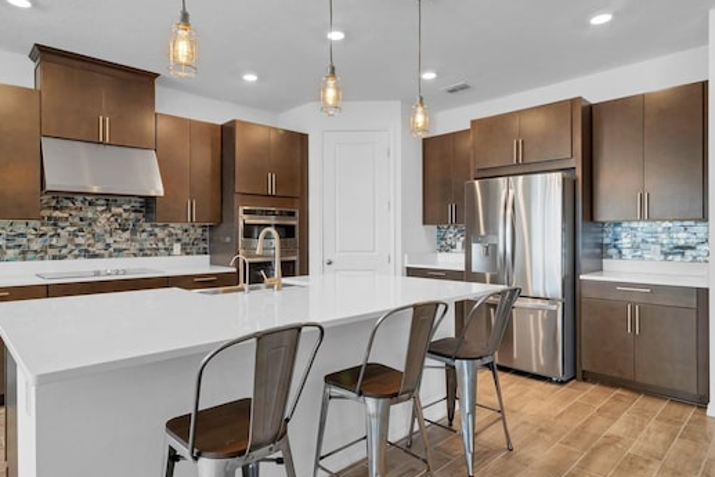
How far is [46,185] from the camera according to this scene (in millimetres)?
3409

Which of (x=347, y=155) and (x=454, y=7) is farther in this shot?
(x=347, y=155)

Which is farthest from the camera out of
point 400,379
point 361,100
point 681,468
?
point 361,100

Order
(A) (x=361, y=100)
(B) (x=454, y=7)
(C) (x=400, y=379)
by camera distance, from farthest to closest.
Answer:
(A) (x=361, y=100) > (B) (x=454, y=7) > (C) (x=400, y=379)

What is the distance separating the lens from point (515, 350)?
4.05m

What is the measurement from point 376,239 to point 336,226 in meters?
0.47

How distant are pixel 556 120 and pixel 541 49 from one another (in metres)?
0.65

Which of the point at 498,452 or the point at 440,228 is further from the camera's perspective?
the point at 440,228

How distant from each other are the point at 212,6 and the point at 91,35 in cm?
104

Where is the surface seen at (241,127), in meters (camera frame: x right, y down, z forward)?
(-1.15, -1.09, 4.51)

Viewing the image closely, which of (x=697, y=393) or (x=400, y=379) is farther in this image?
(x=697, y=393)

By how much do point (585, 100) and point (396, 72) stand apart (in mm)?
1637

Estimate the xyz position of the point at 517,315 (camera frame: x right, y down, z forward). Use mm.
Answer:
(1363, 661, 4029)

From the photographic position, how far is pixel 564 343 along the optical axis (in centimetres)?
383

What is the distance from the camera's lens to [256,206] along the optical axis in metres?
4.62

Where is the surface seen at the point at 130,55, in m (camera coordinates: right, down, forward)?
(-1.82, -1.46, 3.61)

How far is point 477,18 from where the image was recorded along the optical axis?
3.16m

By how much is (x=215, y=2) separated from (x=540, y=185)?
2807mm

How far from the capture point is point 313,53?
3.69 metres

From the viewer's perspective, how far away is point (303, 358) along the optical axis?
210 centimetres

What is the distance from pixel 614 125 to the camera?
12.8ft

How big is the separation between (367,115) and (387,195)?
0.91 m

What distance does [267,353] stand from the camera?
1.29 meters
